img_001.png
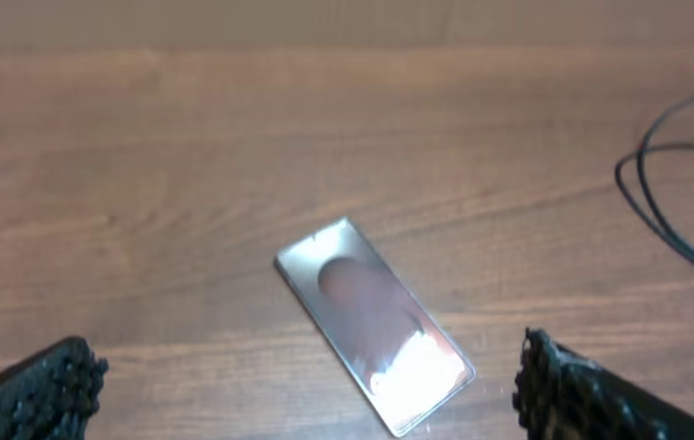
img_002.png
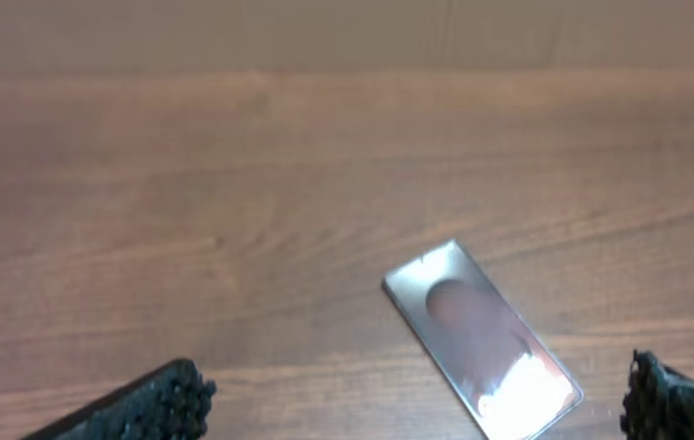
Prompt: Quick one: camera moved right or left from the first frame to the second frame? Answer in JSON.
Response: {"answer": "left"}

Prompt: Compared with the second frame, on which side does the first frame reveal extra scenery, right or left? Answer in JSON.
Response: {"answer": "right"}

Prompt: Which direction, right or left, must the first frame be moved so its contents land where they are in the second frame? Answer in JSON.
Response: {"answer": "right"}

